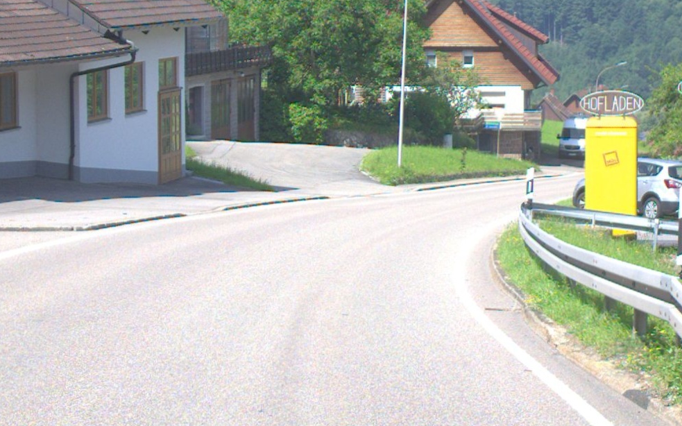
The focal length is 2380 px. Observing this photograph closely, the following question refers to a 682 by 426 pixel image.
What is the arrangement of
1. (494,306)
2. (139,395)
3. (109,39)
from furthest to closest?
(109,39), (494,306), (139,395)

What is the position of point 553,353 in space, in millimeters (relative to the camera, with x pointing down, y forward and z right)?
(1069, 18265, 1625)

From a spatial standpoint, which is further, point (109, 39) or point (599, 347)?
point (109, 39)

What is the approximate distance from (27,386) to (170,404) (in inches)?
47.6

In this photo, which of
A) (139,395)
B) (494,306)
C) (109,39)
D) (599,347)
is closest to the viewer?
(139,395)

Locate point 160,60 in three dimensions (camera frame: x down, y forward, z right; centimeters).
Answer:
(-456, 7122, -542)

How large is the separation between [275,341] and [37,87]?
45.3 metres

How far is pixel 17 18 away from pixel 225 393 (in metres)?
43.5

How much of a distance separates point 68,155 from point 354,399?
5100 centimetres

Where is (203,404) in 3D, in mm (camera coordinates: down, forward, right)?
(1109, 13864, -799)

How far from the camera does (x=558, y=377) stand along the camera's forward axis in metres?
16.3

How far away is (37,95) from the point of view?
207 ft

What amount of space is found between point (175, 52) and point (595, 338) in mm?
53994

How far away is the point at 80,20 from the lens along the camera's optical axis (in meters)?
61.4

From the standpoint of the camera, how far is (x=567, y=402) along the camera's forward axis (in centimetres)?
1465

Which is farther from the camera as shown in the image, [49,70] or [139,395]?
[49,70]

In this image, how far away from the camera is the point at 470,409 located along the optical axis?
14.0 metres

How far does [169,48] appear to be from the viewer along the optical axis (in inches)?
2813

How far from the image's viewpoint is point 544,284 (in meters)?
26.9

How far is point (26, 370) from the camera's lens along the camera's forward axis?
15.5 meters

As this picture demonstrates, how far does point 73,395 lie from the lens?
14.1 meters

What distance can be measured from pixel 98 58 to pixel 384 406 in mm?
50916
